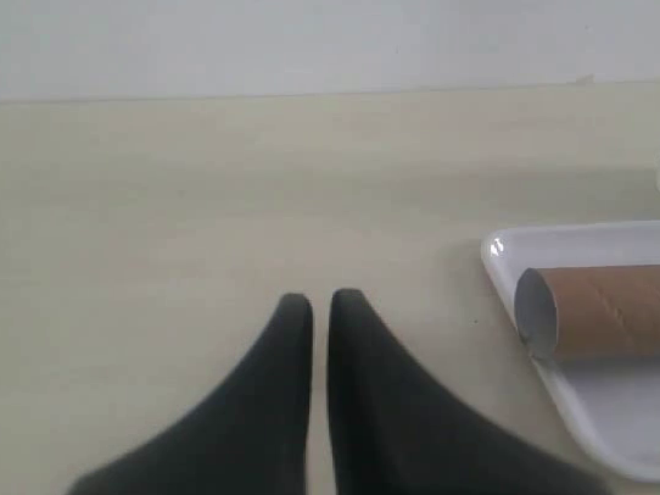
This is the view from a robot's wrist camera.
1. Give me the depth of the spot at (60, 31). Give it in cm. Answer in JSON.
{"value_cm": 58.6}
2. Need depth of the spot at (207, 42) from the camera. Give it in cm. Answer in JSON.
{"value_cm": 60.3}
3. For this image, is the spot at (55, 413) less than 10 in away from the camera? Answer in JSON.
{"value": false}
